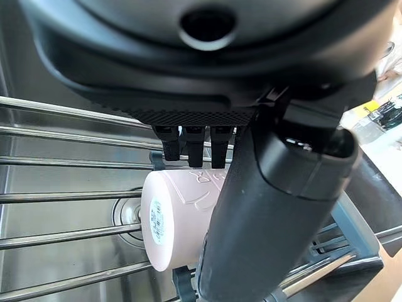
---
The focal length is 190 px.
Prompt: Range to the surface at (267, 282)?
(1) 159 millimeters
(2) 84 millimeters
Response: 2

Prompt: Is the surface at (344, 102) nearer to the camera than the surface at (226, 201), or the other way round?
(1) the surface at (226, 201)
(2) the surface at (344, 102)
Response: 2

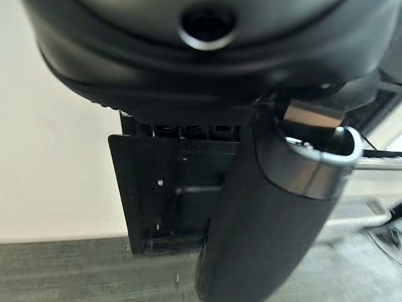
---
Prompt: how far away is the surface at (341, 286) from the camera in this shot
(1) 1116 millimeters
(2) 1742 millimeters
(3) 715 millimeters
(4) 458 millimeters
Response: 3

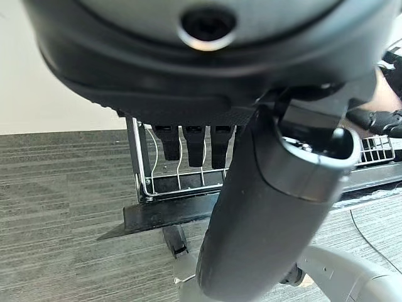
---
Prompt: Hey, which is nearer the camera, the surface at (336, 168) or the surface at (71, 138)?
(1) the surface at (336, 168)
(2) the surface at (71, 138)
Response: 1

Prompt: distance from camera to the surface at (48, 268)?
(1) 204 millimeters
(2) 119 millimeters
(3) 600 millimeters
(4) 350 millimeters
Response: 3

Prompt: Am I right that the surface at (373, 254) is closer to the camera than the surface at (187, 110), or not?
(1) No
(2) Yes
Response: 1

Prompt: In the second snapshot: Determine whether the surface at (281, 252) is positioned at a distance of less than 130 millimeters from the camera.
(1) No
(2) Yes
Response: 2

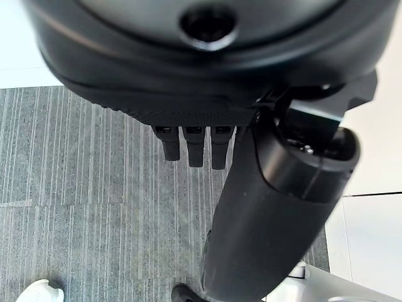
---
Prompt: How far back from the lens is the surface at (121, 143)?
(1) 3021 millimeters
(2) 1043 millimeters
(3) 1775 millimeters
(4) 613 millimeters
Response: 4

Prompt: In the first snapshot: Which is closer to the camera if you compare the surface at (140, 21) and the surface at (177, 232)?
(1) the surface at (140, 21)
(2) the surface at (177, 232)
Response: 1

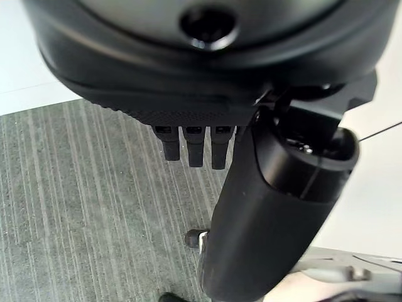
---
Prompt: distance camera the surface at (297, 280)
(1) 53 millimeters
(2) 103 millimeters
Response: 2

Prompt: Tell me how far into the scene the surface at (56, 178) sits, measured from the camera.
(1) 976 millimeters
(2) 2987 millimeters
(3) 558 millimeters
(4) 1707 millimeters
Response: 3

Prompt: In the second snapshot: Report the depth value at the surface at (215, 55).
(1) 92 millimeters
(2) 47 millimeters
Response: 2

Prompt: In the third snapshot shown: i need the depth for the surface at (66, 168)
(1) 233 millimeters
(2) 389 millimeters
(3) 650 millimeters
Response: 3

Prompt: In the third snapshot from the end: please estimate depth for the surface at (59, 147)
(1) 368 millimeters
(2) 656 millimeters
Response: 2

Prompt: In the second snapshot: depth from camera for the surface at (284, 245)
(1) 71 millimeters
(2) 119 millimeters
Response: 1

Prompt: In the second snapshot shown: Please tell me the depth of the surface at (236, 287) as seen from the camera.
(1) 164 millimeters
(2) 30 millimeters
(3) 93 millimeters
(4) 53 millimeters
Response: 3

